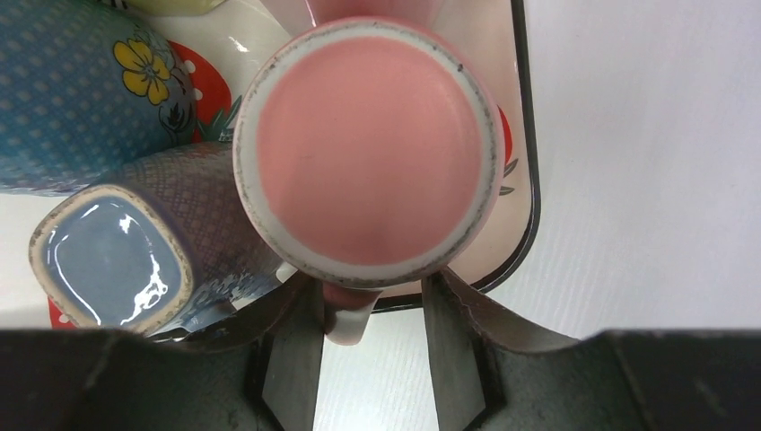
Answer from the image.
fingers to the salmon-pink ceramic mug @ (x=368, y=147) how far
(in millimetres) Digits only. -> 73
